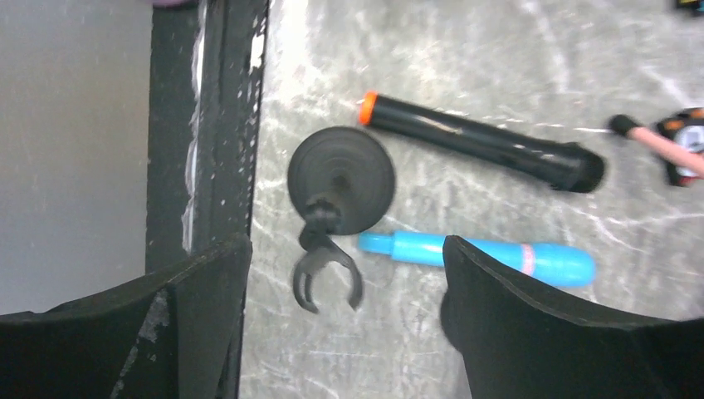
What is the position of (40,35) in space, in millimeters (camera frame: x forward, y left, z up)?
(378, 337, 172)

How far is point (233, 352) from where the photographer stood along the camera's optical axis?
1.394 ft

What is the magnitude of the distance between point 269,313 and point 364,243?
14.5cm

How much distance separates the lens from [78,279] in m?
0.416

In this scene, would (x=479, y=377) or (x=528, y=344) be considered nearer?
(x=528, y=344)

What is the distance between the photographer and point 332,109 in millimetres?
380

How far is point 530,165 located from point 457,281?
0.259 meters

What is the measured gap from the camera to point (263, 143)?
15.29 inches

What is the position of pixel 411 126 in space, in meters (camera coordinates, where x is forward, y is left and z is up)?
(0.350, -0.051, 0.069)

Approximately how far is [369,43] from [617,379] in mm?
367

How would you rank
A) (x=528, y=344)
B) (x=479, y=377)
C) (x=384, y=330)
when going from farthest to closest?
(x=384, y=330) → (x=479, y=377) → (x=528, y=344)

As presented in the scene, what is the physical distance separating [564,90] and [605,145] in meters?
0.072

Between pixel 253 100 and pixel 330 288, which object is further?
pixel 330 288

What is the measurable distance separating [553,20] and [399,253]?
0.281 m

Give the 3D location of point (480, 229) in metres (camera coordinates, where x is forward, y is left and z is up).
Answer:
(0.392, -0.133, -0.035)

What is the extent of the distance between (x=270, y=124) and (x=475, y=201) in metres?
0.235

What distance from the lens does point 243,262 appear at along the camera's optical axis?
0.466 feet

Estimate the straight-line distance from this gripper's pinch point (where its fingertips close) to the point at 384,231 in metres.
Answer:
0.250

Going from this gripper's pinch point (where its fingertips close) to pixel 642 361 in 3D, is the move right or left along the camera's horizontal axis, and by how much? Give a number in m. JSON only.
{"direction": "right", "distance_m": 0.045}

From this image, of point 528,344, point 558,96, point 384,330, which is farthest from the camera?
point 384,330

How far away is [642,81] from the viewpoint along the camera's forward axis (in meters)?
0.363

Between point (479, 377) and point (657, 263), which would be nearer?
point (479, 377)

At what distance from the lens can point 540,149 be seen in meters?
0.342

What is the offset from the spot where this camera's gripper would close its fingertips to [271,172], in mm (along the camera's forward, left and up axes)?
(243, 89, 46)

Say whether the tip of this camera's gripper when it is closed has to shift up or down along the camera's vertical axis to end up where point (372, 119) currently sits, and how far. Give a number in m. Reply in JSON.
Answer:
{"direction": "up", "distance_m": 0.095}

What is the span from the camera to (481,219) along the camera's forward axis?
0.390 metres

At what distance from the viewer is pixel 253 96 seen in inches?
14.99
